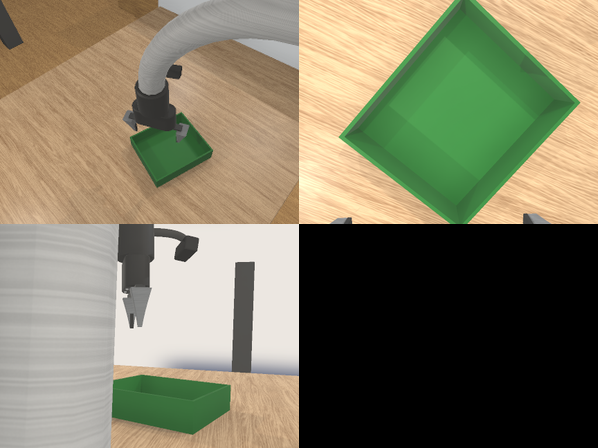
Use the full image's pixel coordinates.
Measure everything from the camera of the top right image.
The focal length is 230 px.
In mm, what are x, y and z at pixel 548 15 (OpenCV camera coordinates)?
(114, -109, 257)

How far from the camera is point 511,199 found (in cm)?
28.7

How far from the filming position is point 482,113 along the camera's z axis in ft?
0.871

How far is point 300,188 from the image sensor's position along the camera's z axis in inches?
10.56

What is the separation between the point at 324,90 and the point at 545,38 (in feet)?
0.839

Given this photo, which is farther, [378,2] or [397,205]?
[397,205]

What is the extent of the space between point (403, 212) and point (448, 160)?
0.087 meters

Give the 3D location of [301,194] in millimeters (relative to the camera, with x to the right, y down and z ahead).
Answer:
(-173, 98, 269)

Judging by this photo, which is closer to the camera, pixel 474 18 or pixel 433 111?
pixel 474 18

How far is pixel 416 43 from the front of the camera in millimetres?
252

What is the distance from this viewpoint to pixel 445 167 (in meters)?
0.272

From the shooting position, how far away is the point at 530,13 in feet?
0.837

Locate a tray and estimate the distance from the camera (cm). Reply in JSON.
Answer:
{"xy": [460, 113], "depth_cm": 26.4}

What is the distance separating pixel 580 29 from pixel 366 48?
24.3 centimetres

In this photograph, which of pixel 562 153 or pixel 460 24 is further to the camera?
pixel 562 153

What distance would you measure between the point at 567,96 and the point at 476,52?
105 mm

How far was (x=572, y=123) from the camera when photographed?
277 mm

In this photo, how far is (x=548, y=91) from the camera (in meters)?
0.260
